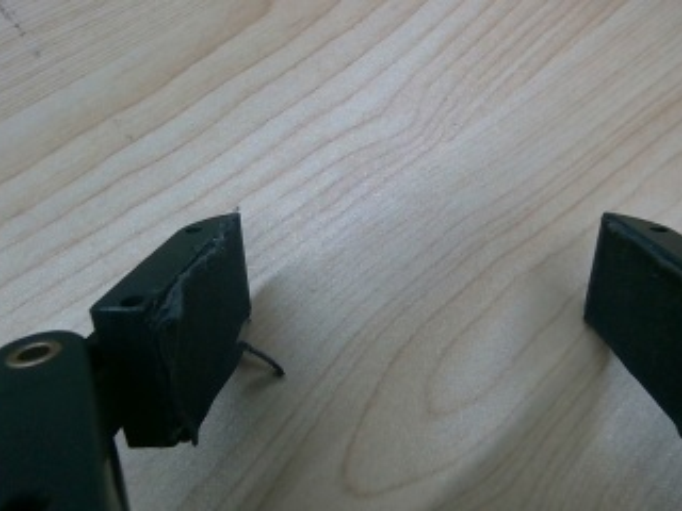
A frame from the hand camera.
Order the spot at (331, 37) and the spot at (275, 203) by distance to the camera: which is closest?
the spot at (275, 203)

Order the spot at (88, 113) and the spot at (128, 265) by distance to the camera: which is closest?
the spot at (128, 265)

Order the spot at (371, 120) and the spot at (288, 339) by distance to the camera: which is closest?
the spot at (288, 339)

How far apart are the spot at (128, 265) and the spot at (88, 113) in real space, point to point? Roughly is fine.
5 centimetres

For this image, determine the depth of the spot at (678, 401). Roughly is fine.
6 centimetres

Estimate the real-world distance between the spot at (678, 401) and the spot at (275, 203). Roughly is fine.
9 centimetres

